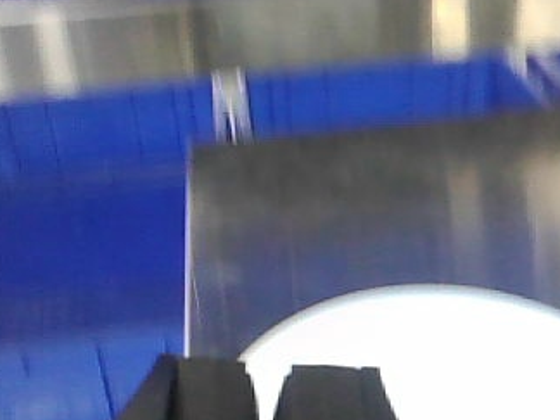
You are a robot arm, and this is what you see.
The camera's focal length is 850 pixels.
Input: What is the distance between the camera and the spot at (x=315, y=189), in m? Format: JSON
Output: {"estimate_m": 0.530}
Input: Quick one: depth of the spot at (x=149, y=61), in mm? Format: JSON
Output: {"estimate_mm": 568}
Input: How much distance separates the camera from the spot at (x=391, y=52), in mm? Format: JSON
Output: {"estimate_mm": 577}
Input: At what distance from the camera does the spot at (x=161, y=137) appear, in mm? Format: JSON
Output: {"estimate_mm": 1329}
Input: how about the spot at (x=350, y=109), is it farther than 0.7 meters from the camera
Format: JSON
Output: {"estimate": true}
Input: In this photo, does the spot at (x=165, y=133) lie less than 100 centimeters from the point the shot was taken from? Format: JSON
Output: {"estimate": false}
